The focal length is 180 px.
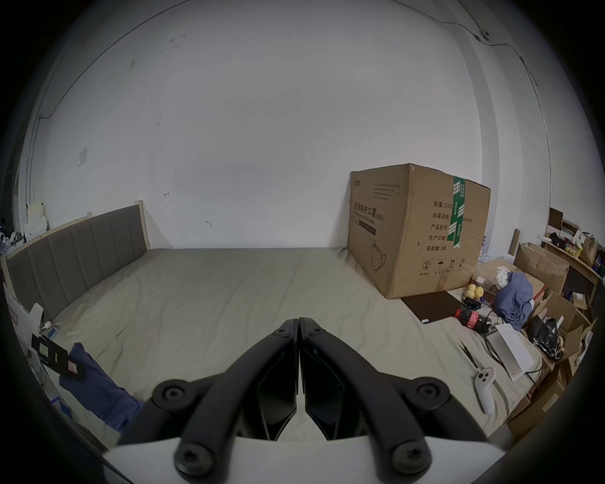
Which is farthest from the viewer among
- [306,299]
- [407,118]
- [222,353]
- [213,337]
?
[407,118]

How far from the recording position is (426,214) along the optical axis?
51.5cm

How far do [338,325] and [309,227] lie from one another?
72.9 centimetres

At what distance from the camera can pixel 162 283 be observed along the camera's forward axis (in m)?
0.65

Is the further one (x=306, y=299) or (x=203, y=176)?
(x=203, y=176)

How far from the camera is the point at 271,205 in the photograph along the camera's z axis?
1.07m

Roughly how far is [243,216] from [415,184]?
0.94m

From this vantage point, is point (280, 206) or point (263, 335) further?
point (280, 206)

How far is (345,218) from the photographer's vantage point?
3.727 feet

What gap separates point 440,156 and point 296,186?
115.5 cm

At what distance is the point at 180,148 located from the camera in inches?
35.28

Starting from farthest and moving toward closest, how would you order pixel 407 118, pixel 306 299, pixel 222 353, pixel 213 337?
pixel 407 118 → pixel 306 299 → pixel 213 337 → pixel 222 353

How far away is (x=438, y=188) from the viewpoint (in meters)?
0.49

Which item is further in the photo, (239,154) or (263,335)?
(239,154)

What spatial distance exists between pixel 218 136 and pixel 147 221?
0.83 m

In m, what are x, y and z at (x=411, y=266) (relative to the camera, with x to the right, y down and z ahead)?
(0.402, 0.086, 0.577)

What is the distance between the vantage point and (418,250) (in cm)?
55.8

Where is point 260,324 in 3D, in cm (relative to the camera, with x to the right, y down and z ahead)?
(-12.6, 24.5, 49.3)

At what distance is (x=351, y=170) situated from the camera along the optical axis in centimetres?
103.9

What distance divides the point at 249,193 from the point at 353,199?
2.066ft

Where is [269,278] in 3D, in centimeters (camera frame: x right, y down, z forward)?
(-14.4, 15.5, 75.8)

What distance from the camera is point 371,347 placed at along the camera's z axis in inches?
16.05

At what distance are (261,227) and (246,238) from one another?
122 millimetres
